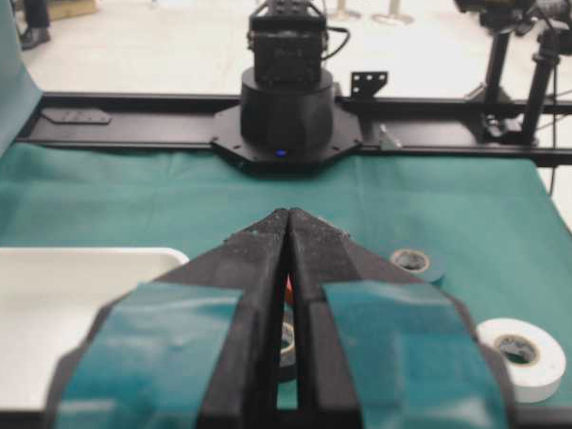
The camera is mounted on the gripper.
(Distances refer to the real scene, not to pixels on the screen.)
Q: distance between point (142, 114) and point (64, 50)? ~331.7 cm
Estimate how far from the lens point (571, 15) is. ~76.8 cm
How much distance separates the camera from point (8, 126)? ~82.6 cm
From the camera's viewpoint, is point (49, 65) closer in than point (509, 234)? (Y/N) N
